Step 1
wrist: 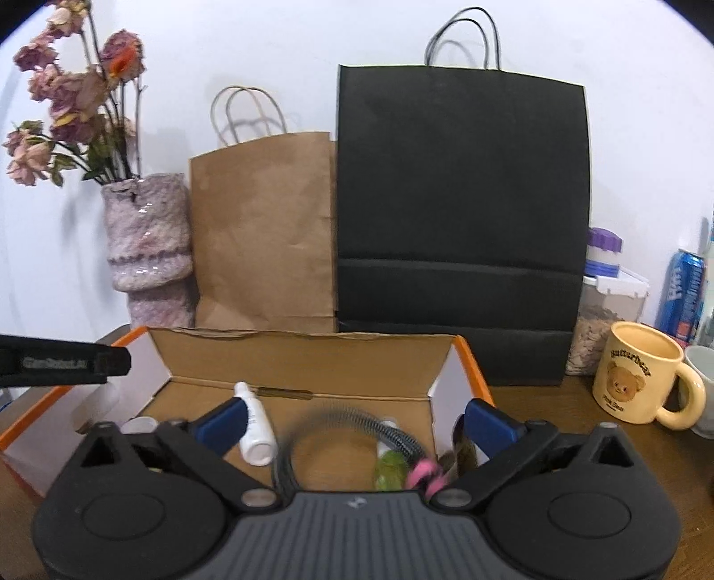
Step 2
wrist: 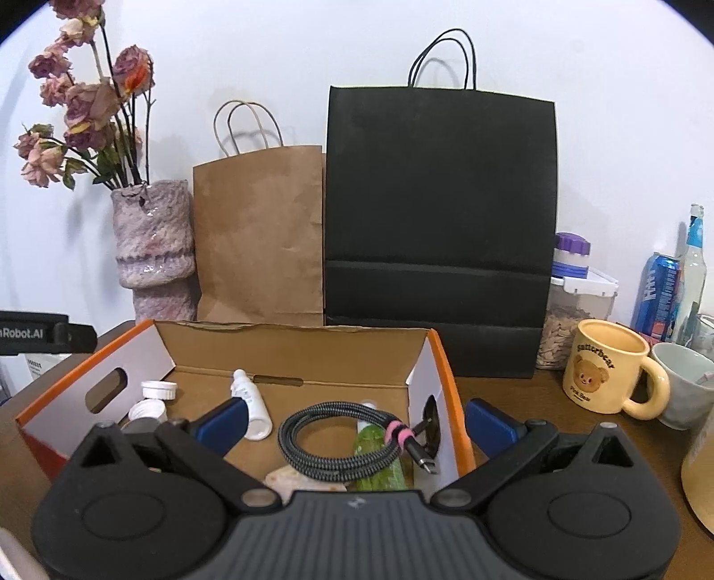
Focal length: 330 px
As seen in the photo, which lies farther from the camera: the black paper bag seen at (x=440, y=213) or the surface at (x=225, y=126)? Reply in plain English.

When the black paper bag seen at (x=440, y=213) and the surface at (x=225, y=126) are compared by camera distance, the farther is the surface at (x=225, y=126).

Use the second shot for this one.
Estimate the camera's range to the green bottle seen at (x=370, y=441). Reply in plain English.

In camera coordinates, the green bottle seen at (x=370, y=441) has a depth of 24.0cm.

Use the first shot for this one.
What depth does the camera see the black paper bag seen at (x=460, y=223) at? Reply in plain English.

The black paper bag seen at (x=460, y=223) sits 29.1cm from the camera.

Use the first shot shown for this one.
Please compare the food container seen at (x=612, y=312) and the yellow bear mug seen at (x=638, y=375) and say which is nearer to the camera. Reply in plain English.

Between the food container seen at (x=612, y=312) and the yellow bear mug seen at (x=638, y=375), the one more in the foreground is the yellow bear mug.

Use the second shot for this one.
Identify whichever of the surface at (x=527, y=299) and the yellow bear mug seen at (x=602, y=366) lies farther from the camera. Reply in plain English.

Of the surface at (x=527, y=299) and the yellow bear mug seen at (x=602, y=366), the one farther from the camera is the surface at (x=527, y=299).

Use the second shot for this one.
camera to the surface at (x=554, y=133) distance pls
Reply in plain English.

The distance from the camera to the surface at (x=554, y=133) is 26.8cm.

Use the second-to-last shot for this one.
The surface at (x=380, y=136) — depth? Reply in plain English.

The picture puts the surface at (x=380, y=136) at a depth of 27.7cm.

